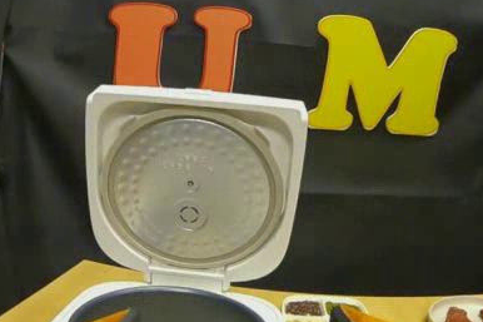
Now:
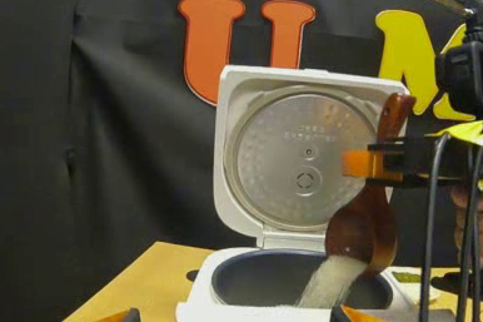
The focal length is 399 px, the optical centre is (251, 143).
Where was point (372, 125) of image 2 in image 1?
[262, 153]
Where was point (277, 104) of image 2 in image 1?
[151, 130]
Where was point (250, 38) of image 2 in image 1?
[182, 47]
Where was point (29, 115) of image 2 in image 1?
out of view
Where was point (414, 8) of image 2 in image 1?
[363, 12]
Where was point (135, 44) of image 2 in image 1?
[66, 55]
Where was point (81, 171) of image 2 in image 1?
[14, 185]
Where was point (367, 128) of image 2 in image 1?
[256, 156]
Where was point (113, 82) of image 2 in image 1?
[42, 94]
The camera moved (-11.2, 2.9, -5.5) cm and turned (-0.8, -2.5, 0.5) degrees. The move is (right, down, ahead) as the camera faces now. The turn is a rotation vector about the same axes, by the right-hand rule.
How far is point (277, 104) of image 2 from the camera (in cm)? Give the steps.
Same point in image 1: (151, 130)
Lens distortion: small
Without the rotation = (151, 130) rotated by (0.8, 2.5, -0.5) degrees = (169, 125)
Parallax in x = 169 - 277 = -108 px
Pixels from centre = 169 - 251 = -82 px
Depth = (focal length * move right - pixels from centre * move ahead) / parallax = (399 * (-11.2) - (-82) * (-5.5)) / (-108) = (-4468.8 - 451) / (-108) = -4919.8 / (-108) = 45.6 cm
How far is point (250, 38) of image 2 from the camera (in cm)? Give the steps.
Same point in image 1: (182, 47)
Lens distortion: too large to triangulate
Depth: about 88.3 cm
